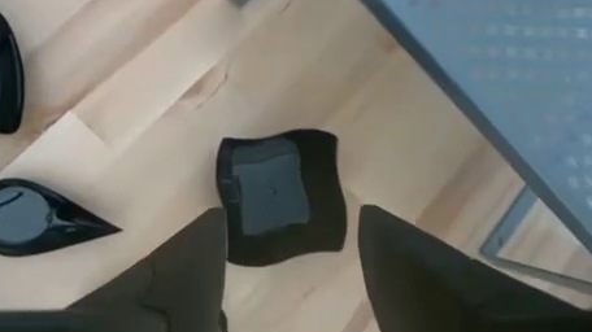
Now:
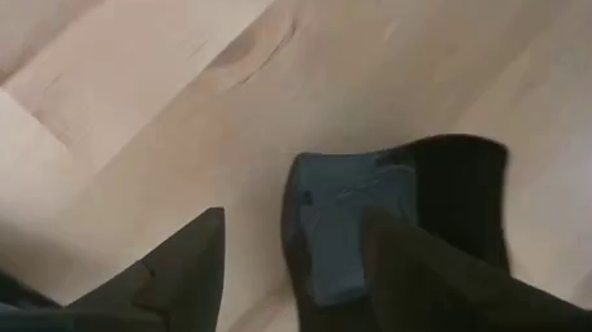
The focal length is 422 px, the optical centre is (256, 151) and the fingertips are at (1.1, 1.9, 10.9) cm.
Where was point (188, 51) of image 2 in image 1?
[168, 91]
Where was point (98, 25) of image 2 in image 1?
[121, 78]
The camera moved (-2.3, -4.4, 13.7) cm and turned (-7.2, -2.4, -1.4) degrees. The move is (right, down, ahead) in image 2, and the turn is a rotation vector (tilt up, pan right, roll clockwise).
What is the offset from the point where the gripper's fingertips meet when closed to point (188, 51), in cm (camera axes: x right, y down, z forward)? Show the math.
In image 1: (168, 91)
Lens distortion: small
With the camera's turn undone = (168, 91) rotated by (7.2, 2.4, 1.4) degrees = (186, 34)
Shift in y = 34 - 51 = -17 px
Pixels from centre = 34 - 151 = -117 px
Depth = (focal length * move down - pixels from centre * move ahead) / shift = (422 * (-4.4) - (-117) * 13.7) / (-17) = (-1856.8 - (-1602.9)) / (-17) = -253.9 / (-17) = 14.9 cm
Right of the camera = (x - centre x) * depth / focal length = (188 - 256) * 14.9 / 422 = -2.4 cm
Down from the camera = (y - centre y) * depth / focal length = (51 - 151) * 14.9 / 422 = -3.5 cm
Offset = (right, down, depth) - fingertips = (-2.4, -3.5, 14.9) - (1.1, 1.9, 10.9) = (-3.5, -5.4, 4.0) cm
Between the fingers? no
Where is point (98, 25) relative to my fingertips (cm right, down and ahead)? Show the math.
In image 1: (121, 78)
Lens distortion: small
With the camera's turn undone = (121, 78) rotated by (7.2, 2.4, 1.4) degrees = (139, 20)
Shift in x = 139 - 98 = 41 px
Pixels from centre = 139 - 256 = -117 px
Depth = (focal length * move right - pixels from centre * move ahead) / shift = (422 * (-2.3) - (-117) * 13.7) / 41 = (-970.6 - (-1602.9)) / 41 = 632.3 / 41 = 15.4 cm
Right of the camera = (x - centre x) * depth / focal length = (98 - 256) * 15.4 / 422 = -5.8 cm
Down from the camera = (y - centre y) * depth / focal length = (25 - 151) * 15.4 / 422 = -4.6 cm
Offset = (right, down, depth) - fingertips = (-5.8, -4.6, 15.4) - (1.1, 1.9, 10.9) = (-6.9, -6.5, 4.5) cm
Between the fingers? no
